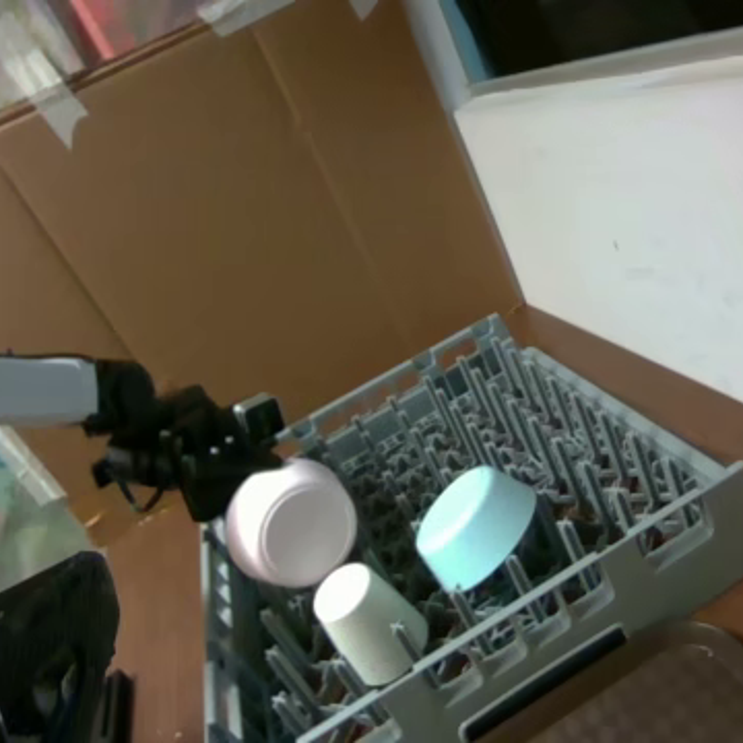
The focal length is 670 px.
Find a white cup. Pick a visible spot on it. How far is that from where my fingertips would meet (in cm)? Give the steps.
Where the fingertips would meet: at (436, 614), depth ≈ 9.5 cm
White cup: at (364, 607), depth ≈ 54.5 cm
Forward = object depth − fingertip depth = 54.5 − 9.5 = 45.0 cm
Right of the fingertips ≈ -6.0 cm
Down from the fingertips ≈ 16.0 cm
Distance = √(forward² + right² + down²) = √(45.0² + (-6.0)² + 16.0²) = 48.1 cm
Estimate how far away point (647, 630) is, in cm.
53.3
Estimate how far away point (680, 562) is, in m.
0.527
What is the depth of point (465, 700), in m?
0.500
